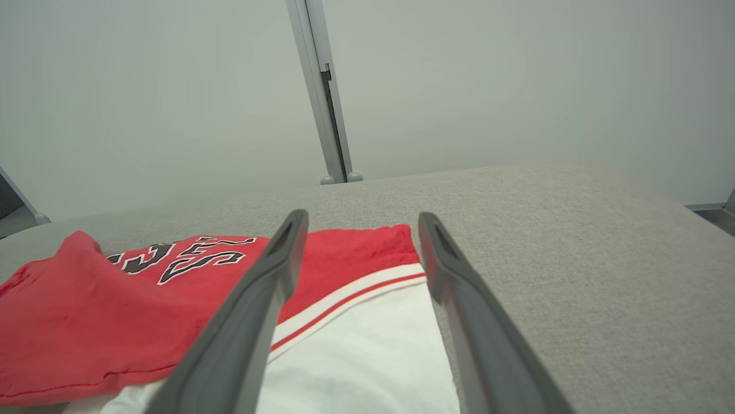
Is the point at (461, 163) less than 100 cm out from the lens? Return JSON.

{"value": true}

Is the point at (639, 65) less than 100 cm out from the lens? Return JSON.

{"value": true}

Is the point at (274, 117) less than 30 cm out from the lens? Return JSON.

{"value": false}

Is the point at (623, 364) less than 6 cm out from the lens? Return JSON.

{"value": false}

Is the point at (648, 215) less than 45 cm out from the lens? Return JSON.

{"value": true}

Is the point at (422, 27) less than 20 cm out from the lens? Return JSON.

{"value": false}

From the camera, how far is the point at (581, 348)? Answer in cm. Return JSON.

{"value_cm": 16.6}

